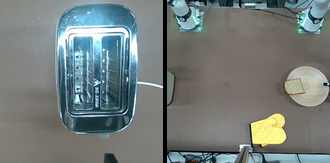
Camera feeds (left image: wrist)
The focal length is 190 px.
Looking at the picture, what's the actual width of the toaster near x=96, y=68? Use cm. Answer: 15.5 cm
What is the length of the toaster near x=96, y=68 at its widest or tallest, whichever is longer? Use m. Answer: 0.245 m
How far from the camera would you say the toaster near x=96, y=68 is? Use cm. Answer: 35.2 cm
